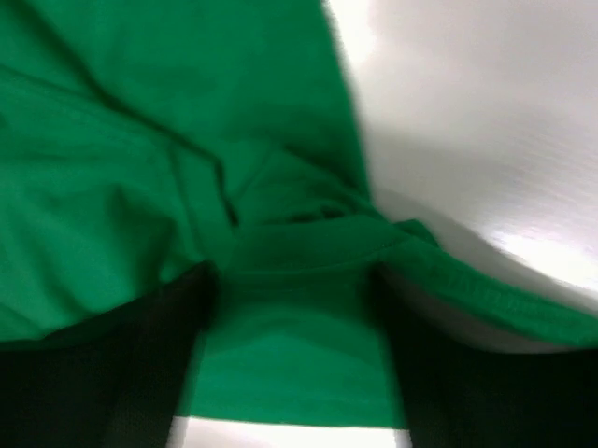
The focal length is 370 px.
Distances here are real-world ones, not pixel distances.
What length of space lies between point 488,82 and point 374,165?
2.00 inches

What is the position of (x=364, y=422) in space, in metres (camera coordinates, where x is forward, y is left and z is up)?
(0.187, -0.030, -0.103)

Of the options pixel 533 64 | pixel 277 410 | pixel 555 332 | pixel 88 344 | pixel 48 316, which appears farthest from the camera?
pixel 48 316

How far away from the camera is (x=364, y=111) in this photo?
0.143m

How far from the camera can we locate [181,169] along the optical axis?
0.535 feet

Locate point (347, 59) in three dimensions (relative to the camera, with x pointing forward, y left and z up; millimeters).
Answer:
(135, -15, 60)

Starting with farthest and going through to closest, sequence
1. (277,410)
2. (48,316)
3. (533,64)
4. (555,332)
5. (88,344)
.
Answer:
(48,316) → (277,410) → (555,332) → (533,64) → (88,344)

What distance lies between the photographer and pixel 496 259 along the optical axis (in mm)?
164

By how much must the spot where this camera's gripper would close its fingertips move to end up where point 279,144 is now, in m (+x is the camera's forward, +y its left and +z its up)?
(0.000, 0.005, 0.050)

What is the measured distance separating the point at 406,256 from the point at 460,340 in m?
0.075

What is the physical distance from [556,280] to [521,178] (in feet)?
0.179

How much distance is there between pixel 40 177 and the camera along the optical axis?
0.588 ft

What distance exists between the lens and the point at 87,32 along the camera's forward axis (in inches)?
5.68

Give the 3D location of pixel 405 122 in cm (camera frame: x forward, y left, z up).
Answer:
(14.2, -3.8, 3.8)

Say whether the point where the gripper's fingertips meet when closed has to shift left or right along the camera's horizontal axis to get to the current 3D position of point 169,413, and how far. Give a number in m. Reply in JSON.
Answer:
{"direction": "left", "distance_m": 0.032}

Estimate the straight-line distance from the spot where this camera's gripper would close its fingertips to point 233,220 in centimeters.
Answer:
3.8

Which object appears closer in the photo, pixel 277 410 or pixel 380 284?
pixel 380 284

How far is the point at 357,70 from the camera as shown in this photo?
136mm

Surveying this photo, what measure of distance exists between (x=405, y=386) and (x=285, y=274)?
6.1 cm

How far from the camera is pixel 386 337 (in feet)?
0.393

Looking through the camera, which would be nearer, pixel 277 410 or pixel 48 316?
pixel 277 410

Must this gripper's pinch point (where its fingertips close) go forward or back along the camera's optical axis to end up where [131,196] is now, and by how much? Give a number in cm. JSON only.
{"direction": "forward", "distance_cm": 2.7}

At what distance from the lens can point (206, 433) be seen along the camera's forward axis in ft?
0.941

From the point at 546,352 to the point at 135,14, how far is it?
0.162 m

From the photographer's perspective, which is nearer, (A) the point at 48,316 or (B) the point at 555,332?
(B) the point at 555,332

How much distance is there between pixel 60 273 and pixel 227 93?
15.2 cm

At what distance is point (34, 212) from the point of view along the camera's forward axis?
191 millimetres
